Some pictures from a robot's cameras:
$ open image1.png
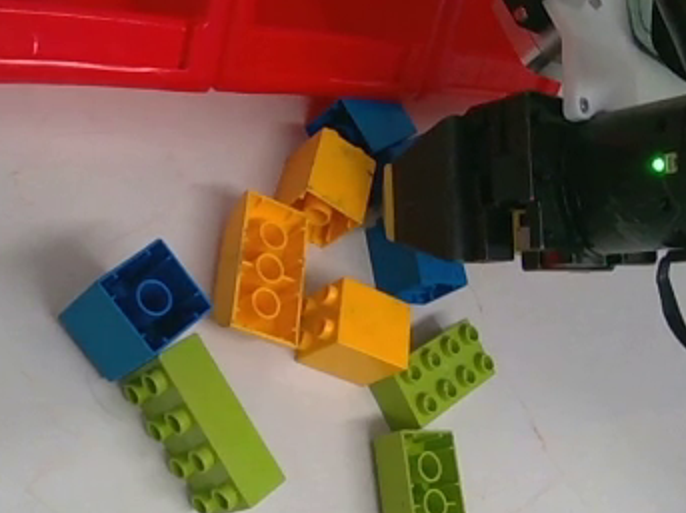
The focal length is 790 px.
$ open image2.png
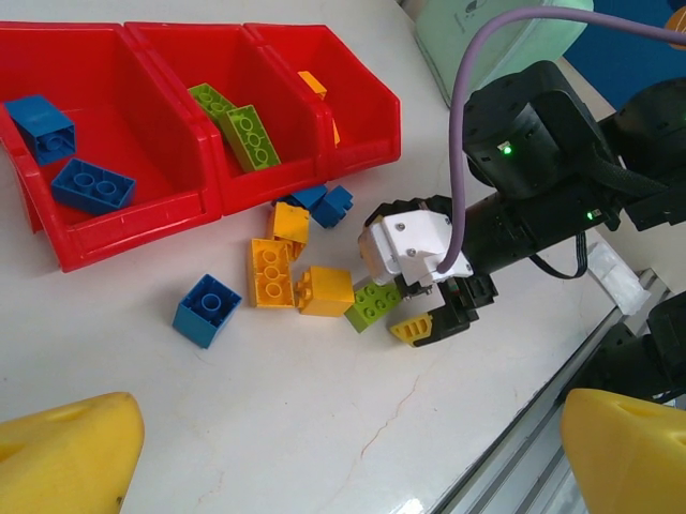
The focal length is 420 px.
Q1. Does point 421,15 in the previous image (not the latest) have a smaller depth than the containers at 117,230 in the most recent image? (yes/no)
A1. no

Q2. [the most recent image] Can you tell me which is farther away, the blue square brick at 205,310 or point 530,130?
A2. blue square brick at 205,310

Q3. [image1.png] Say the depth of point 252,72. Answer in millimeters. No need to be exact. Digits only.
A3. 328

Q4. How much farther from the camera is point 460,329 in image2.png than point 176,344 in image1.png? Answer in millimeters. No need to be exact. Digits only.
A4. 64

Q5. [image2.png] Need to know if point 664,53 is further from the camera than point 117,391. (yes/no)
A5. yes

